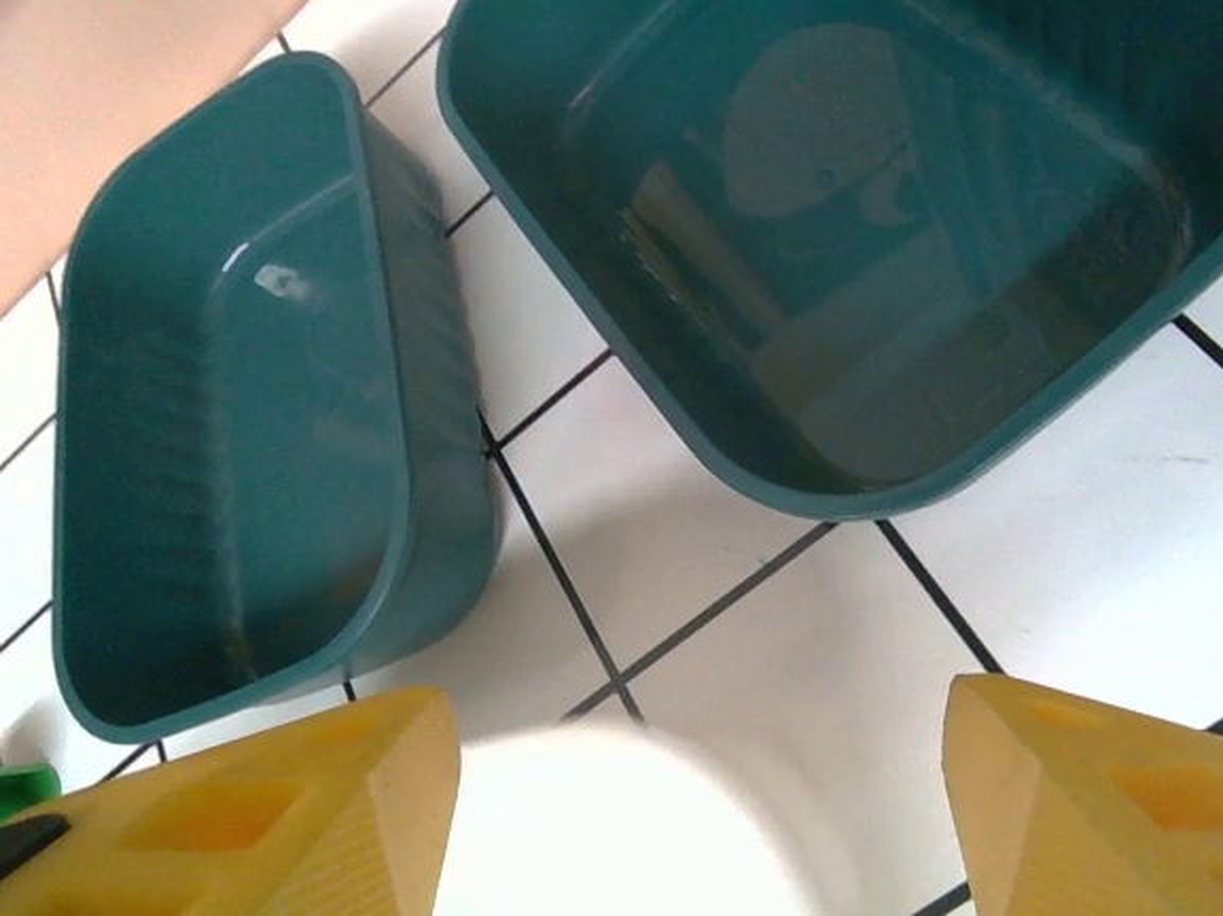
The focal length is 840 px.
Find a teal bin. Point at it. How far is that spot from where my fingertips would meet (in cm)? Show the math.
Where the fingertips would meet: pixel (696, 725), depth ≈ 9.3 cm
Teal bin: pixel (276, 512), depth ≈ 35.3 cm
Ahead = object depth - fingertip depth = 35.3 - 9.3 = 26.0 cm
Right of the fingertips ≈ -17.2 cm
Down from the fingertips ≈ 0.6 cm
Total distance = √(ahead² + right² + down²) = √(26.0² + (-17.2)² + 0.6²) = 31.2 cm
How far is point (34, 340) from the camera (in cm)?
47.1
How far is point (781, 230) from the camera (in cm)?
29.0
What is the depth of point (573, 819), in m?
0.268
